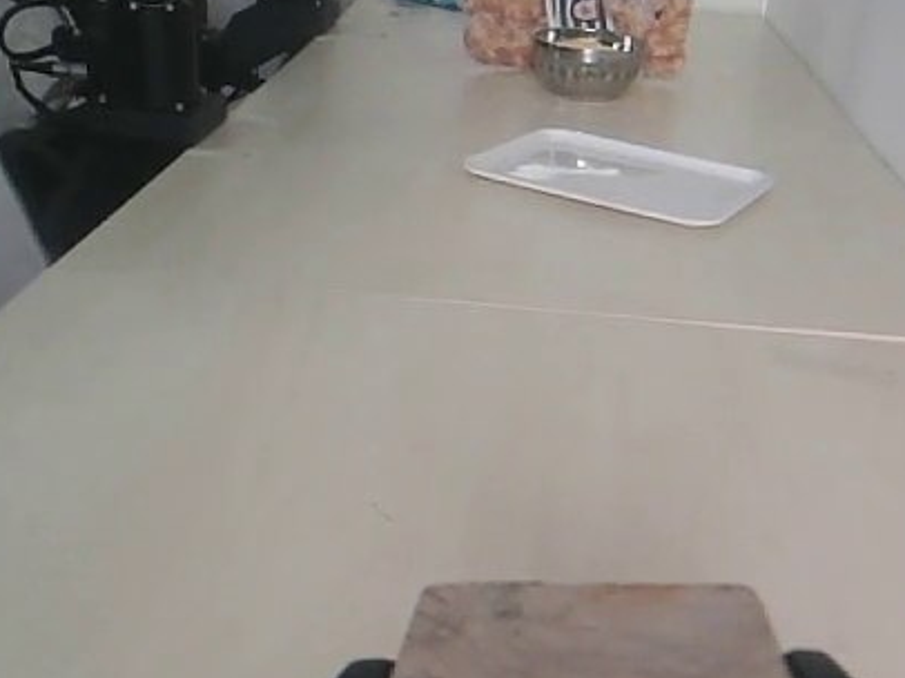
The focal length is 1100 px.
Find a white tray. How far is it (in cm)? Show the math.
Position in the image: (618, 175)
Edges: (490, 149), (749, 205)
Size in the image = √((749 − 490)² + (205 − 149)²) = 265 px
True size ≈ 26.6 cm
Distance from the camera = focal length × true size / size in the image = 1100 × 26.6 / 265 = 110.4 cm
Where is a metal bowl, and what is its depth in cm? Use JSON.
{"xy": [591, 63], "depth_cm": 131.0}
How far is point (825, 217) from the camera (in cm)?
101.0
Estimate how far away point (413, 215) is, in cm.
92.1
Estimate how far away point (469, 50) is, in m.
1.464
